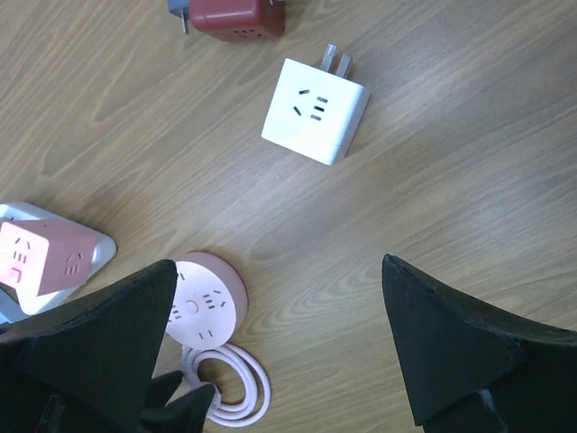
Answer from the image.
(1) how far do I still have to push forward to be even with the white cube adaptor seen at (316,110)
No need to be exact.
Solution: 14 centimeters
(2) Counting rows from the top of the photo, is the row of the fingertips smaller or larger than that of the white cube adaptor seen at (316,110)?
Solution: larger
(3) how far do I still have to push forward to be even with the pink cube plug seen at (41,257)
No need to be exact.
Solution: 10 centimeters
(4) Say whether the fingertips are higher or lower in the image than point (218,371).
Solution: higher
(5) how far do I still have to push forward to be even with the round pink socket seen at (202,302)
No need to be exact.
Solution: 8 centimeters
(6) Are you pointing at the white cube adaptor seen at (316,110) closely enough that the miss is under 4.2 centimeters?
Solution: yes
